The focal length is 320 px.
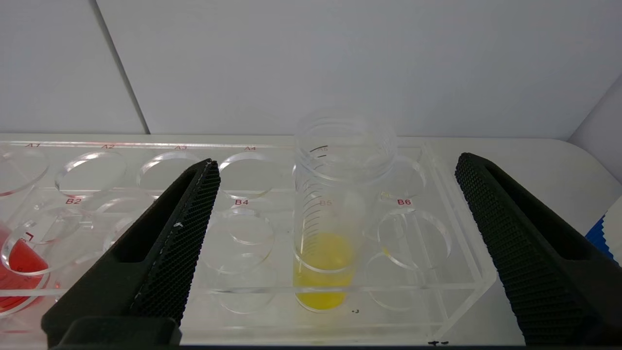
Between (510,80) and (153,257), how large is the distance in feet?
0.956

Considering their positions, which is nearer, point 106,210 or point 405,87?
point 106,210

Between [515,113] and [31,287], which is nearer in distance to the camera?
[31,287]

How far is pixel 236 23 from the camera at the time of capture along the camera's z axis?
8.65 inches

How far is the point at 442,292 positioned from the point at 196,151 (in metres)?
0.215

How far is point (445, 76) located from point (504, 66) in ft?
0.154

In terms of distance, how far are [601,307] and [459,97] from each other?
236mm

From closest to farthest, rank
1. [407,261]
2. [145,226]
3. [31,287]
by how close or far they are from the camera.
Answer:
1. [145,226]
2. [31,287]
3. [407,261]

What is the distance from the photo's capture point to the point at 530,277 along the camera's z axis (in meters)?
0.082

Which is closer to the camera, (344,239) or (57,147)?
(344,239)

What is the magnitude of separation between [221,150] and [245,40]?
0.302ft

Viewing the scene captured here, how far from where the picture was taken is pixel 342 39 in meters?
0.230

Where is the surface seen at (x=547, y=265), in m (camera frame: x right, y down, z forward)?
(0.056, 0.021, 0.075)

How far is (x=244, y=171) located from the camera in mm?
251

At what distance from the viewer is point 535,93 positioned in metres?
0.270

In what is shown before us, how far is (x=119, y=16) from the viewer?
213 millimetres

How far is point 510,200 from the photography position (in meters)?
0.095

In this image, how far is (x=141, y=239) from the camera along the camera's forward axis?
8.6 cm

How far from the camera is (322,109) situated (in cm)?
27.2

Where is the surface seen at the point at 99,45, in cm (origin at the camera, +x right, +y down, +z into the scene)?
(-15.4, -9.6, 22.7)

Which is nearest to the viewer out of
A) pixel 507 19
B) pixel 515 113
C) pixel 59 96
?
pixel 507 19

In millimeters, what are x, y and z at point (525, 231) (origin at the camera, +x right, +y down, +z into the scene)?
(57, 14, 84)

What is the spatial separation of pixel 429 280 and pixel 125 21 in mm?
265
